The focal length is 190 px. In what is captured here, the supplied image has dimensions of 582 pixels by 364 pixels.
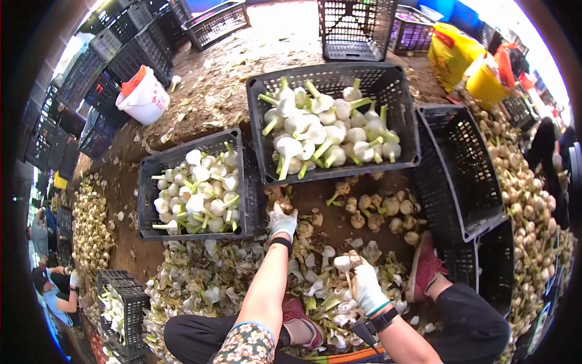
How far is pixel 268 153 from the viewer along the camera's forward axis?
1.818 feet

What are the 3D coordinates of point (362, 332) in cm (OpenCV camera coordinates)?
(13.5, 30.0, 29.5)

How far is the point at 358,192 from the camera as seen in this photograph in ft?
2.86

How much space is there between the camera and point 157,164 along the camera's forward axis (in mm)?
556

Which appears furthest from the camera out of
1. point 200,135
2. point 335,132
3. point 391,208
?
point 200,135

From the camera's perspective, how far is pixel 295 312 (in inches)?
19.11

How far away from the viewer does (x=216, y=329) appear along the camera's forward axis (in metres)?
0.25

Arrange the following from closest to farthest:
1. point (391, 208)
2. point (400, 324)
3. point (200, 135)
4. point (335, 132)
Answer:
1. point (400, 324)
2. point (335, 132)
3. point (391, 208)
4. point (200, 135)

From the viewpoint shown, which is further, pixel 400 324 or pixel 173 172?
pixel 173 172

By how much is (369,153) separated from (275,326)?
45.9 cm

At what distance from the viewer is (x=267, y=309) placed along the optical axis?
28.1cm

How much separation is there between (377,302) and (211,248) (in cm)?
54.6

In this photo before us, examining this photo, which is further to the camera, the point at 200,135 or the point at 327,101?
the point at 200,135

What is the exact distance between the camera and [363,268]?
0.38 meters

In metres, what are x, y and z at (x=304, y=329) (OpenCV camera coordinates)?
(0.016, 0.410, 0.440)

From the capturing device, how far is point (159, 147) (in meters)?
0.66

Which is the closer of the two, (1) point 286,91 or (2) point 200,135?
(1) point 286,91

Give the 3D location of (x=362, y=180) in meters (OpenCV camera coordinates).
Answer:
(0.311, -0.049, 0.868)

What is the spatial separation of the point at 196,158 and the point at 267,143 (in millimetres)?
231

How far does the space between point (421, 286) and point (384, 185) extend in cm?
38.4

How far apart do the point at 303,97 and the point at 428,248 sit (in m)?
0.63

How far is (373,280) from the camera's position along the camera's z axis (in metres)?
0.36

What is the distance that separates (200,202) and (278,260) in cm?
27.0
